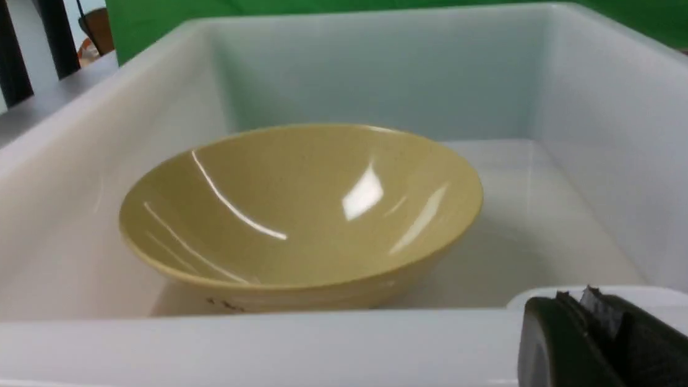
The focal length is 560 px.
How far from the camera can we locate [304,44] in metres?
0.592

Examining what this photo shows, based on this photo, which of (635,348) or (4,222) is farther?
(4,222)

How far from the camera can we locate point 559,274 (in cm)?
40.0

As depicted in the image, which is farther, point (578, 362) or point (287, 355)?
point (287, 355)

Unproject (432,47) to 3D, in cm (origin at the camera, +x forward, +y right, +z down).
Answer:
(58.8, 9.3, -15.4)

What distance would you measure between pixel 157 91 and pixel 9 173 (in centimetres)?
18.3

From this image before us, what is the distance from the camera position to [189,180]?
40.5cm

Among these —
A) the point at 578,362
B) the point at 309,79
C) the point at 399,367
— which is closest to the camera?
the point at 578,362

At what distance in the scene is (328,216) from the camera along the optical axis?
17.16 inches

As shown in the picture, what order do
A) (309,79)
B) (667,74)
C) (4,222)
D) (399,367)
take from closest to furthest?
(399,367) < (4,222) < (667,74) < (309,79)

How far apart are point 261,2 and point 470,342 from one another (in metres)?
0.558

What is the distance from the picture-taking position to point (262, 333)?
0.154 m

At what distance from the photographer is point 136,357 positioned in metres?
0.151

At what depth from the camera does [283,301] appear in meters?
0.279

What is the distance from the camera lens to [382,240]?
407 mm

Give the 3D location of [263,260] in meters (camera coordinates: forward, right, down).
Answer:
(0.407, -0.058, 0.049)

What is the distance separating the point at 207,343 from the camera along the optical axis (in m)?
0.153

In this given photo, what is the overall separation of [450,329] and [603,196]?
0.356 m

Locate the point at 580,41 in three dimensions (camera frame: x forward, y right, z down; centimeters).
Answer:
(51.3, 21.8, -14.0)

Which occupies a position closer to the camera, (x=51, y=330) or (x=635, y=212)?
(x=51, y=330)

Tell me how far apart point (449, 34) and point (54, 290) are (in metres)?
0.446

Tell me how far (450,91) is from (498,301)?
29.6cm

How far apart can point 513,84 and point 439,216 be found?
292mm
